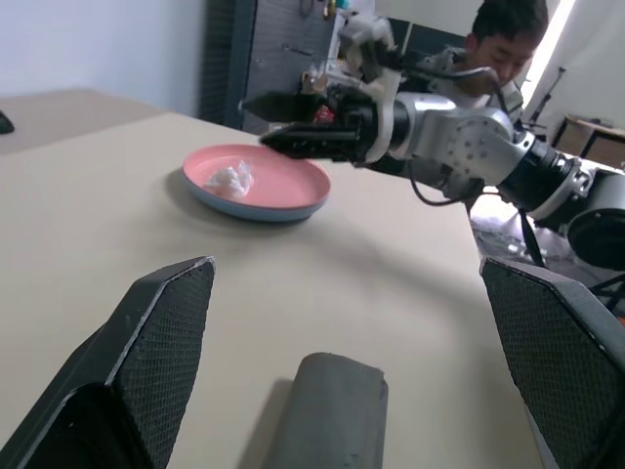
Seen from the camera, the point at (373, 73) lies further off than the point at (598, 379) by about 0.27 m.
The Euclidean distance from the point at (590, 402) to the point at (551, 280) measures 0.02 m.
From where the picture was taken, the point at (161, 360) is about 0.07 m away.
